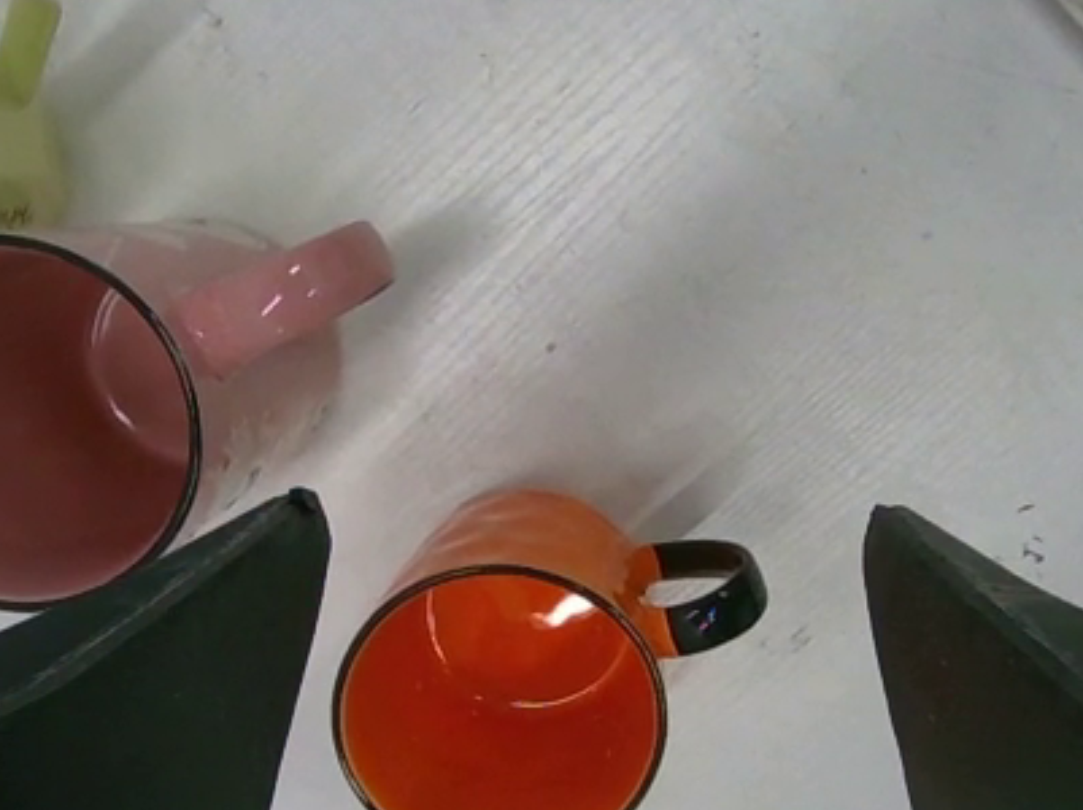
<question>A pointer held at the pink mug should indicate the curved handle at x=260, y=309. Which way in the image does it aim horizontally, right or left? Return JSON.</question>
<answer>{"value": "right"}</answer>
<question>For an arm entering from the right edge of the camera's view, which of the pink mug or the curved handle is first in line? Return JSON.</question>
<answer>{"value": "the curved handle"}</answer>
